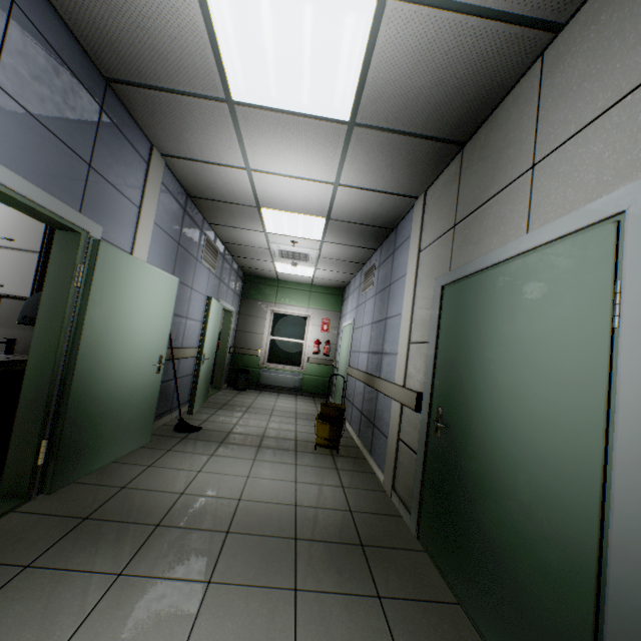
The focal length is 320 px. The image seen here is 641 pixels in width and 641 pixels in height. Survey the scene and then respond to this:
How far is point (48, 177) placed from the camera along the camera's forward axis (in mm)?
2164

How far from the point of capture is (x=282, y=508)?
279 cm

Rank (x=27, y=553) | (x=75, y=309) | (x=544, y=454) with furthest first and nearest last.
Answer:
(x=75, y=309) → (x=27, y=553) → (x=544, y=454)

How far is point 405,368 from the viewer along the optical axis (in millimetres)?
3398

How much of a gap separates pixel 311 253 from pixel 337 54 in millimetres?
4264

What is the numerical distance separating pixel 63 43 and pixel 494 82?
9.40ft

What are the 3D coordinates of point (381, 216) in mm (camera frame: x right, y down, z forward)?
(821, -1405, 4344)

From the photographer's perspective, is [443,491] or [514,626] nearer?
[514,626]

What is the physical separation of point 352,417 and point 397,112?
480cm

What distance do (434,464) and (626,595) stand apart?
1465 mm

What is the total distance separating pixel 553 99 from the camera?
1746 millimetres

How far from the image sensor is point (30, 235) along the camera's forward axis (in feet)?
9.05

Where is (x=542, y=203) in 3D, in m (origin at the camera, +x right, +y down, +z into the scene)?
(1.19, -0.63, 1.72)

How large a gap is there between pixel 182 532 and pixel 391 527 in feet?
5.43

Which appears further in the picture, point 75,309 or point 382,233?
point 382,233

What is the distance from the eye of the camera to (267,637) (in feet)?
5.08

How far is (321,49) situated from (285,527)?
11.1ft

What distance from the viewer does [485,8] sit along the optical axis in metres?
1.69

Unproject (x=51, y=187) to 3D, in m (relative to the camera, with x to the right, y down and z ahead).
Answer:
(-1.85, -0.91, 2.20)

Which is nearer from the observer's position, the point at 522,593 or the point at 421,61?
the point at 522,593

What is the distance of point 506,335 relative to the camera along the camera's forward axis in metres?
1.84

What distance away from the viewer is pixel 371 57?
2061 mm

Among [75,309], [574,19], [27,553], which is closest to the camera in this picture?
[574,19]
